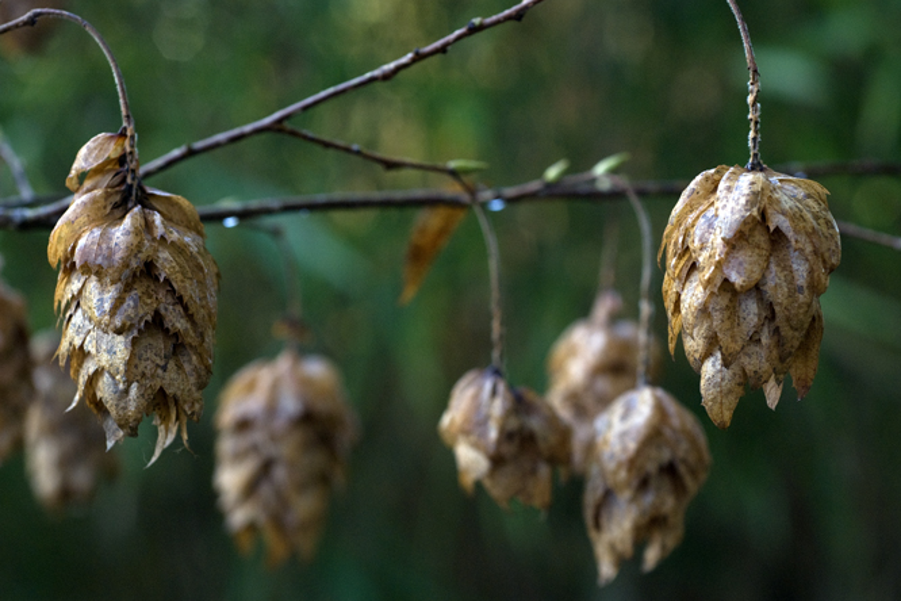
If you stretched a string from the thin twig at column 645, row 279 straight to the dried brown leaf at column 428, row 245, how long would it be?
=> Approximately 4.3cm
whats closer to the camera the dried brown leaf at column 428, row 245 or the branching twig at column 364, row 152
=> The branching twig
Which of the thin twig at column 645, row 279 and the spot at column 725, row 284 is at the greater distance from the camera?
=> The thin twig at column 645, row 279
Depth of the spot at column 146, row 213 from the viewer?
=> Approximately 13.8cm
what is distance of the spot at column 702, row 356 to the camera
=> Approximately 13.6cm
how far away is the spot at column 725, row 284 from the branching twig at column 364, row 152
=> Approximately 5.4cm
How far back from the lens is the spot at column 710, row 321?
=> Approximately 13.6cm
